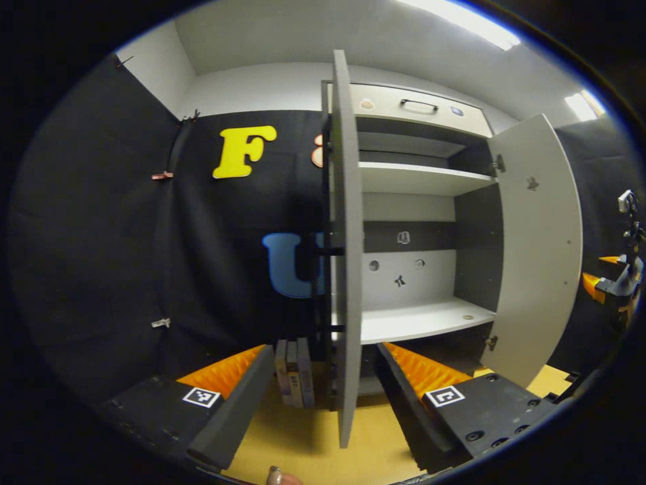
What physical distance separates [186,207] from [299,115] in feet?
2.720

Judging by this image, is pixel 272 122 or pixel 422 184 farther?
pixel 272 122

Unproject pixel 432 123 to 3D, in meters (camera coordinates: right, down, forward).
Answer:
(0.321, -0.400, 0.484)

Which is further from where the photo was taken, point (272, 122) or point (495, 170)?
point (272, 122)

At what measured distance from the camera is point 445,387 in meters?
0.070

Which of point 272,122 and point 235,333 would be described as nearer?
point 235,333

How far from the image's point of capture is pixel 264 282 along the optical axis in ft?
3.012

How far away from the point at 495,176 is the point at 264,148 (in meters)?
1.005

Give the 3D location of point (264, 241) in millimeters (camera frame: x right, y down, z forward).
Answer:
(-259, -5, 930)

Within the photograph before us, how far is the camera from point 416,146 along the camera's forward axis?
658mm

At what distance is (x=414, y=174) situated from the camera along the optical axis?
0.529 m

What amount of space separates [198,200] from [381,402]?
1147 mm

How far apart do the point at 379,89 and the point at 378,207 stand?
0.475m

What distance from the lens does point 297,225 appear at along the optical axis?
967mm

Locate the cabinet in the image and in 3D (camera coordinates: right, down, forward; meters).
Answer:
(408, 270), at (0.314, 0.116, 0.738)

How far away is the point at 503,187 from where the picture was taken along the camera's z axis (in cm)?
45.0

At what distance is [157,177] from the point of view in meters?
0.667

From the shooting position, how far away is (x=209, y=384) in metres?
0.077
